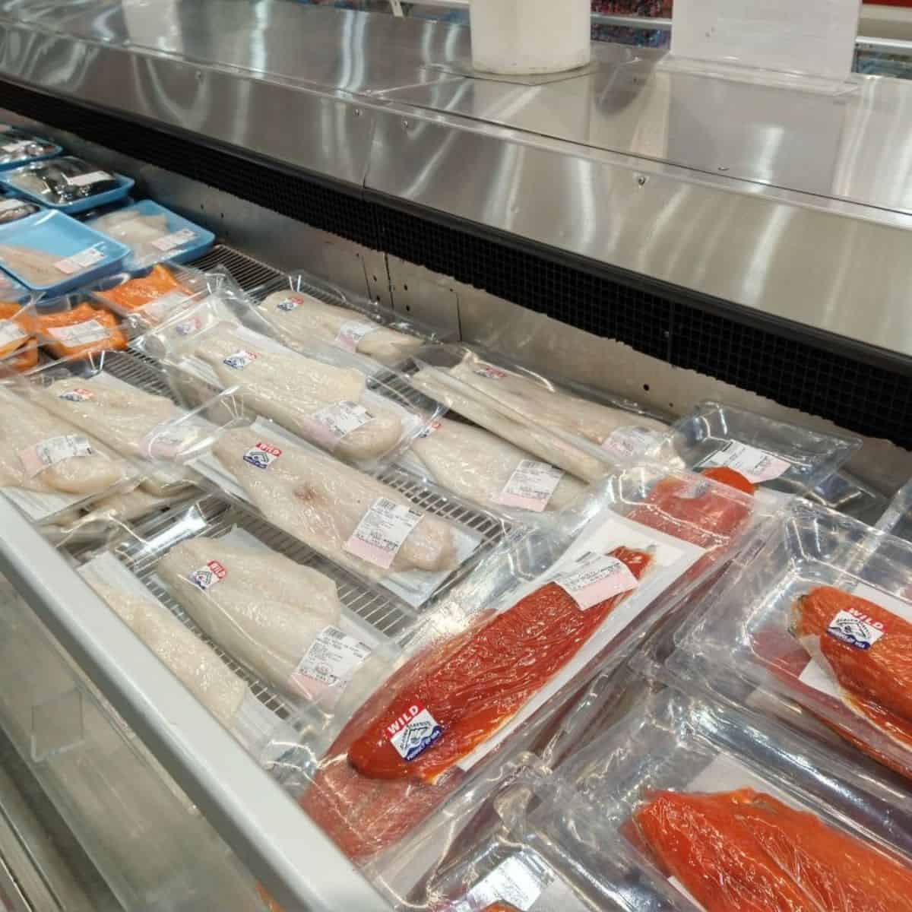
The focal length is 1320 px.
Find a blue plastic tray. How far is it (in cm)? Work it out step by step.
Pixel: (173, 229)
Endpoints: (86, 223), (214, 242)
Apparent span = √((214 − 86)² + (242 − 223)²) = 129 px
Real span ≈ 21.6 cm
Depth = focal length × real span ÷ apparent span = 1320 × 21.6 ÷ 129 = 221.0 cm
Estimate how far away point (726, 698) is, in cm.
127.5
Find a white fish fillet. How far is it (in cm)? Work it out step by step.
Pixel: (330, 505)
Endpoints: (213, 448), (456, 565)
Apparent span = √((456 − 213)² + (565 − 448)²) = 270 px
Real span ≈ 31.6 cm
Depth = focal length × real span ÷ apparent span = 1320 × 31.6 ÷ 270 = 154.5 cm
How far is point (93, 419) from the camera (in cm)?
173.4
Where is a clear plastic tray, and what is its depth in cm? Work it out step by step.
Pixel: (760, 448)
Endpoints: (672, 432), (845, 460)
Apparent span = √((845 − 672)² + (460 − 432)²) = 175 px
Real span ≈ 20.2 cm
Depth = focal length × real span ÷ apparent span = 1320 × 20.2 ÷ 175 = 152.4 cm
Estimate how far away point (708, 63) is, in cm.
173.4
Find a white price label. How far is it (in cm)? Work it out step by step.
Pixel: (748, 461)
Endpoints: (707, 456), (788, 470)
Apparent span = √((788 − 707)² + (470 − 456)²) = 82 px
Real span ≈ 9.4 cm
Depth = focal length × real span ÷ apparent span = 1320 × 9.4 ÷ 82 = 151.3 cm
